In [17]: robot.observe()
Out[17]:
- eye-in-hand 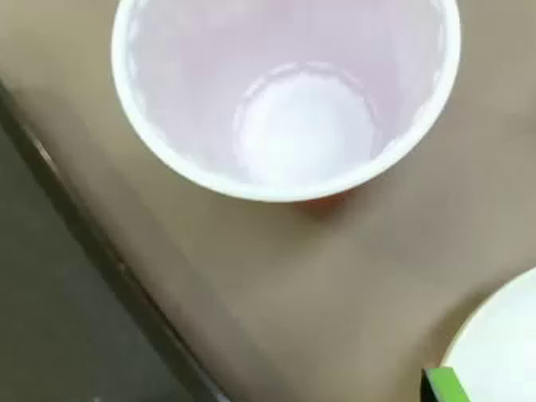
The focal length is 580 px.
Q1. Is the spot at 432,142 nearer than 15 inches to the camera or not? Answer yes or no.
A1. Yes.

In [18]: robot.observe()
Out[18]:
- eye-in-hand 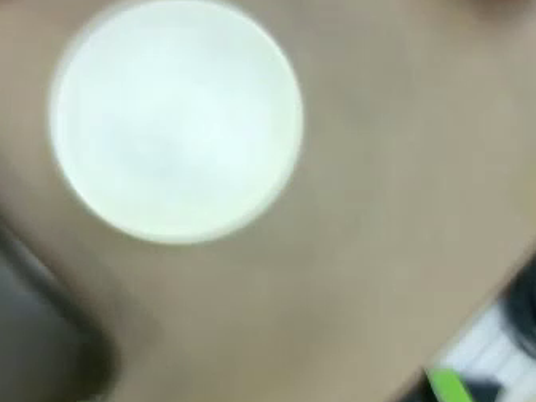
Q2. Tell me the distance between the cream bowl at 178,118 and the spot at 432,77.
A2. 5.8 inches.

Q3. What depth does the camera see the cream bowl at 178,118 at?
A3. 9.4 inches.

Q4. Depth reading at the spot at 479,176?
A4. 12.4 inches.

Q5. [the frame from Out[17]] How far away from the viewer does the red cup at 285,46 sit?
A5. 9.1 inches.

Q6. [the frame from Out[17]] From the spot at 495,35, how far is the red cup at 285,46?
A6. 3.9 inches.

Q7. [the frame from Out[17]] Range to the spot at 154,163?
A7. 9.7 inches.

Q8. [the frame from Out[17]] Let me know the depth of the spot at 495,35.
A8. 9.6 inches.

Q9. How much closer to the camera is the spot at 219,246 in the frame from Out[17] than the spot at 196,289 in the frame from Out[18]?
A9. 2.2 inches.

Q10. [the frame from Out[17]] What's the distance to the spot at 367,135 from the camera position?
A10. 9.3 inches.

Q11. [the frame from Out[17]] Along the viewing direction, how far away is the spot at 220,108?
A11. 9.0 inches.

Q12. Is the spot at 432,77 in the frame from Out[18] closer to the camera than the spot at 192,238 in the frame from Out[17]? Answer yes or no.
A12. No.

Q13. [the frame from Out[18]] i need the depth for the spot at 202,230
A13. 9.3 inches.

